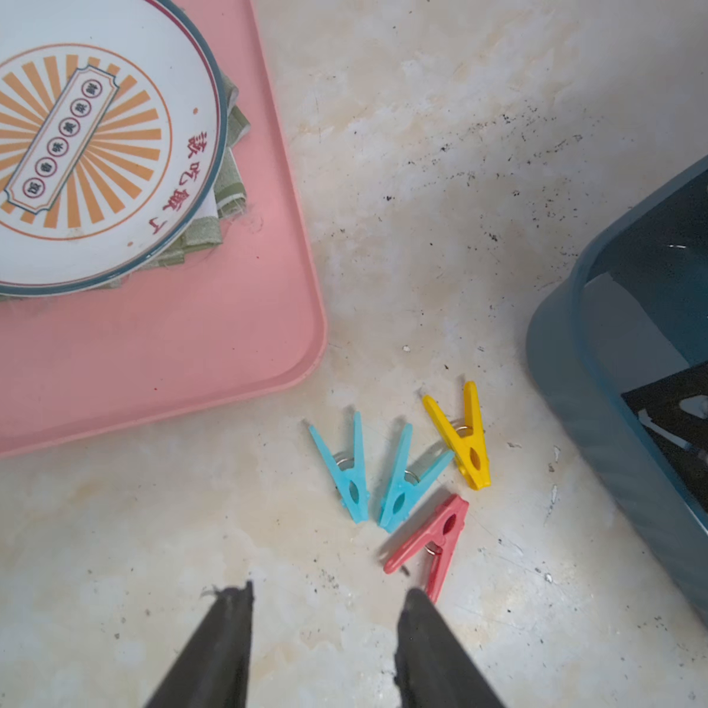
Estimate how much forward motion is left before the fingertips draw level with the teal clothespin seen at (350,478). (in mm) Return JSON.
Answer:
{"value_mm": 102}
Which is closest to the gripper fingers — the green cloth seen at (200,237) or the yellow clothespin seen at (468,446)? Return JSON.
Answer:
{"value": "yellow clothespin"}
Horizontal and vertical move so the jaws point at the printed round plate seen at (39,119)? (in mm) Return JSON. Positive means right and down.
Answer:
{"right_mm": -161, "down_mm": -107}
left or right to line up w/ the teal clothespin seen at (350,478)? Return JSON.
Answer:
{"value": "right"}
